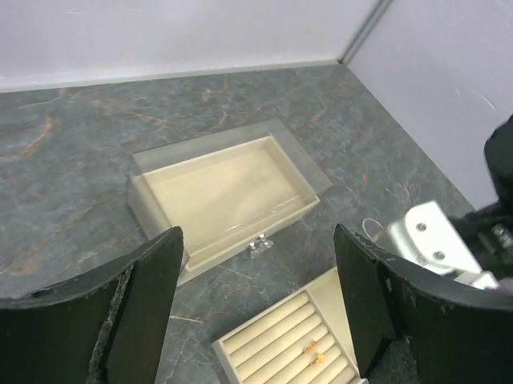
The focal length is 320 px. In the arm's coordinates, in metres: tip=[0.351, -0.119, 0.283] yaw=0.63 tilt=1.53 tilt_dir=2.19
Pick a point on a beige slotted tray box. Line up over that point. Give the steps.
Beige slotted tray box: at (264, 351)
Where the gripper would land: (178, 346)
Offset right in the picture ≈ 0.101 m
Offset up in the picture ≈ -0.001 m
Picture right, in the arm's axes = (cos(yaw), sin(yaw)) = (cos(0.63), sin(0.63)) = (0.808, 0.589)
Picture up, in the arm's axes = (-sin(yaw), cos(yaw)) = (-0.589, 0.808)
Move = offset right * picture right + offset up * picture up = 0.101 * (0.808, 0.589) + (-0.001) * (-0.589, 0.808) = (0.082, 0.059) m
Goal = tip + move = (0.351, -0.119) + (0.082, 0.059) = (0.433, -0.060) m
Length of the move = sqrt(0.082^2 + 0.059^2) = 0.101 m
Lined up to begin with (within 0.02 m)? 0.101 >= 0.02, so no
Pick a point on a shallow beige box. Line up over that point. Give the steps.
Shallow beige box: at (234, 186)
Where the gripper would land: (178, 346)
Offset right in the picture ≈ 0.043 m
Offset up in the picture ≈ 0.208 m
Picture right, in the arm's axes = (cos(yaw), sin(yaw)) = (cos(0.63), sin(0.63)) = (0.808, 0.589)
Picture up, in the arm's axes = (-sin(yaw), cos(yaw)) = (-0.589, 0.808)
Move = offset right * picture right + offset up * picture up = 0.043 * (0.808, 0.589) + 0.208 * (-0.589, 0.808) = (-0.088, 0.193) m
Goal = tip + move = (0.351, -0.119) + (-0.088, 0.193) = (0.263, 0.074) m
Length of the move = sqrt((-0.088)^2 + 0.193^2) = 0.212 m
Lined up to begin with (within 0.02 m)? 0.212 >= 0.02, so no
